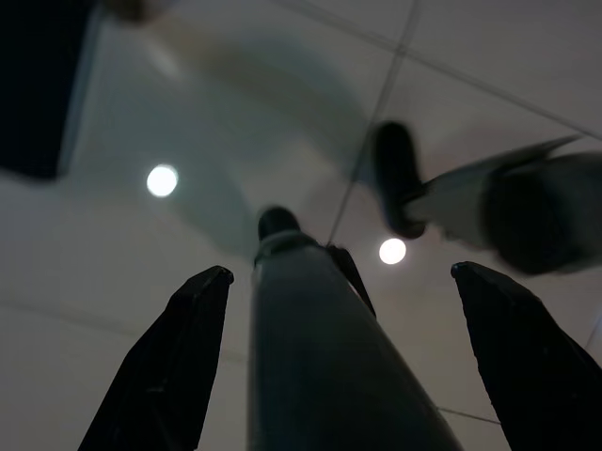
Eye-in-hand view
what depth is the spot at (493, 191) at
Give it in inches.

11.9 in

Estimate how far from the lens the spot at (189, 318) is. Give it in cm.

8.4 cm

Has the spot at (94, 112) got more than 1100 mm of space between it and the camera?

No

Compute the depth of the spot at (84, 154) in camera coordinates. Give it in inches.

21.7 in

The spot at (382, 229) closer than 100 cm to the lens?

Yes

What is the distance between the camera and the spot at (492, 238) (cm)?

31.5 cm

